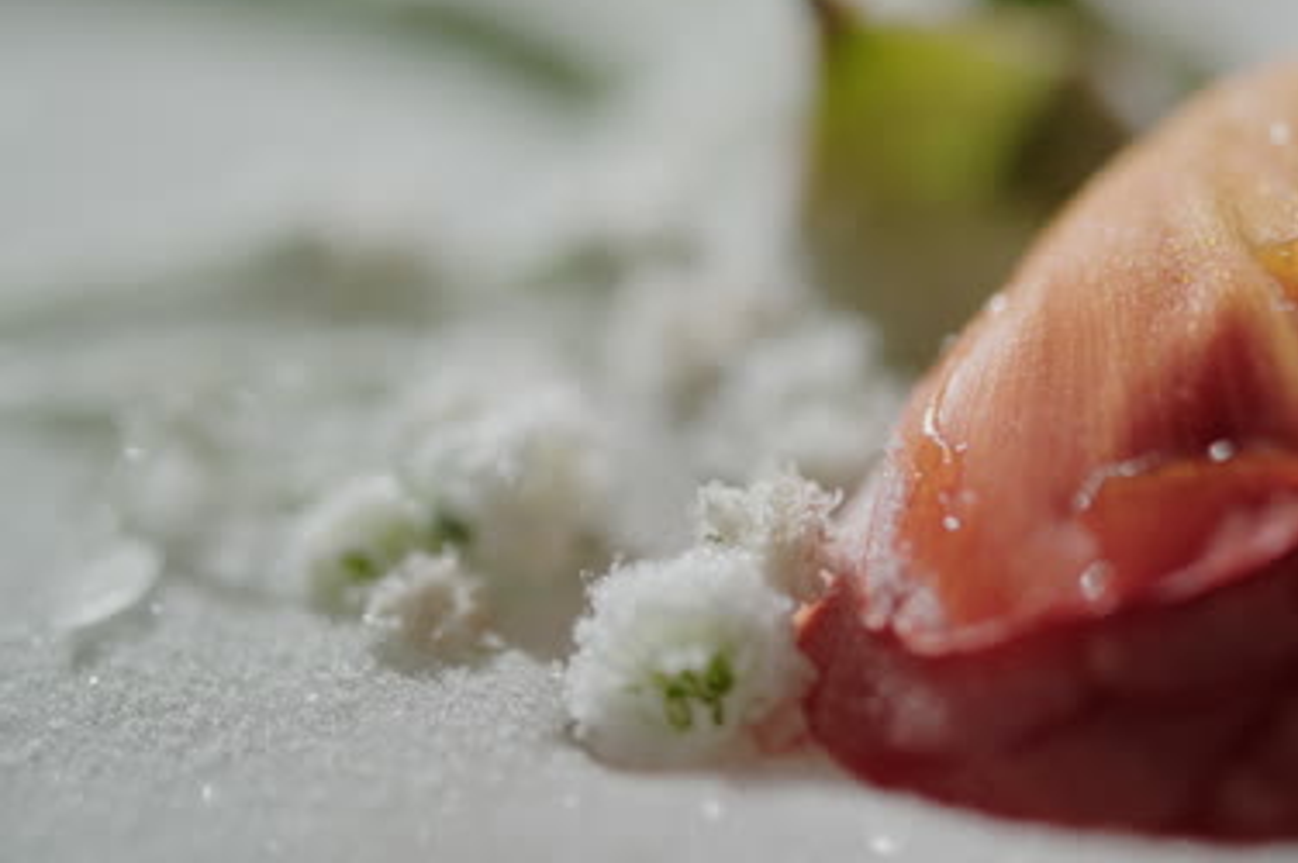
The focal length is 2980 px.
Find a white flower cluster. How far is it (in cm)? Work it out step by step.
Location: (457, 519)
Edges: (322, 609), (592, 426)
Apparent span = √((592 − 322)² + (609 − 426)²) = 326 px
Real span ≈ 1.1 cm
Depth = focal length × real span / apparent span = 2980 × 1.1 / 326 = 10.1 cm
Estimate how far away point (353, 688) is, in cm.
9.6
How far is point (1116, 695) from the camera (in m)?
0.086
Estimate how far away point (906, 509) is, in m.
0.091
